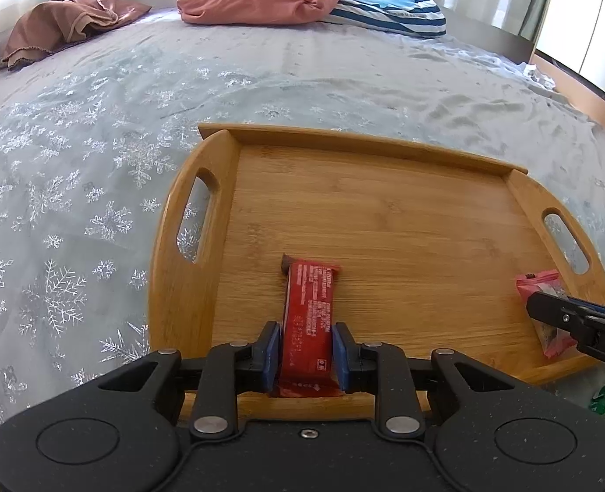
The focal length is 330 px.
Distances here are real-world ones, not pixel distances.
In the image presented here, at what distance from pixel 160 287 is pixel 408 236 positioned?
6.98 inches

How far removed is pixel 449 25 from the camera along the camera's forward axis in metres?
1.203

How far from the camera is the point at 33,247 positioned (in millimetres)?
189

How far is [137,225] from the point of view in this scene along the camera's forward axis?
0.215m

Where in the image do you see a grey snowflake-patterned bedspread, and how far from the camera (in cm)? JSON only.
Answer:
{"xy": [70, 194], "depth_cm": 22.9}

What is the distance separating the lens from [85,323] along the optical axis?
0.161m

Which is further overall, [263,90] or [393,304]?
[263,90]

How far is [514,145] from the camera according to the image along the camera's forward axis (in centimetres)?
42.4

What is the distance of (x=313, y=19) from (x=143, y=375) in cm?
99.9

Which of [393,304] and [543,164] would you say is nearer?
[393,304]

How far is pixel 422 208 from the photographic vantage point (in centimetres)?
26.6

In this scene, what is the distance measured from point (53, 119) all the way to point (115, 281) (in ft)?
1.086

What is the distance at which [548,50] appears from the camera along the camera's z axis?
0.978m

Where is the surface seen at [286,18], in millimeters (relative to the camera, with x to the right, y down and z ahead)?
(-49, -643, 763)

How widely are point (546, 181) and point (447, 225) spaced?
9.57 inches

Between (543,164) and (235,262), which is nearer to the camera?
(235,262)

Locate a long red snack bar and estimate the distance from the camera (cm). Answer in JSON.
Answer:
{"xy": [311, 308], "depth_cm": 16.9}

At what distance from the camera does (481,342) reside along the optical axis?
0.183m

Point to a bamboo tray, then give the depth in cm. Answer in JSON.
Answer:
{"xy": [398, 202], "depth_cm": 26.6}

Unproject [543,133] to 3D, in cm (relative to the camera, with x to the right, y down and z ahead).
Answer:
(48.8, -23.1, 50.3)
